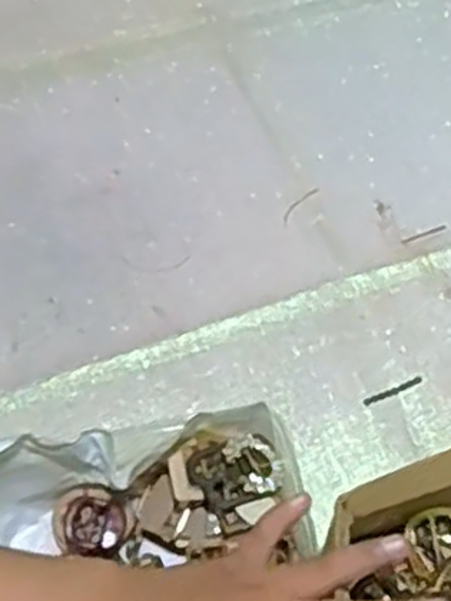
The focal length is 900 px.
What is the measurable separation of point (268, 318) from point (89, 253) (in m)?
0.14

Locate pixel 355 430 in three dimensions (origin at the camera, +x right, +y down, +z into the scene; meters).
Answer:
(0.086, 0.085, 0.591)

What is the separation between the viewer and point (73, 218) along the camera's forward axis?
66.8 cm

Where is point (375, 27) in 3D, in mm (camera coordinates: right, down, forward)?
(130, -236, 758)

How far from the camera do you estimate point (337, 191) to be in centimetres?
67.7

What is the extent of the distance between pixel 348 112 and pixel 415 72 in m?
0.07

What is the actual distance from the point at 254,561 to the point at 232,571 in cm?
1.2

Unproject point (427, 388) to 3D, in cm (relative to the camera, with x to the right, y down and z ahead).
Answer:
(13.6, 5.9, 60.2)

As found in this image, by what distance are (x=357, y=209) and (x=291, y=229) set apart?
0.175 ft

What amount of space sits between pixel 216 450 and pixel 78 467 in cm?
8.0

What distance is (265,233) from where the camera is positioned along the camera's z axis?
65.9 centimetres

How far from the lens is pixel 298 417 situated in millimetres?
594

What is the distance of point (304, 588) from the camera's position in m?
0.43

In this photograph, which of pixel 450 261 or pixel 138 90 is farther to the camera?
pixel 138 90

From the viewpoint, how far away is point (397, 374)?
60.7 cm

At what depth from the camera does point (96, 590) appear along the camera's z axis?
405mm

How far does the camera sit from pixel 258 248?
0.65 m

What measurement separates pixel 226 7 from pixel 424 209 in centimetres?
25.8

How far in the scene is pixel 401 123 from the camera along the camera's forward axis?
705 mm
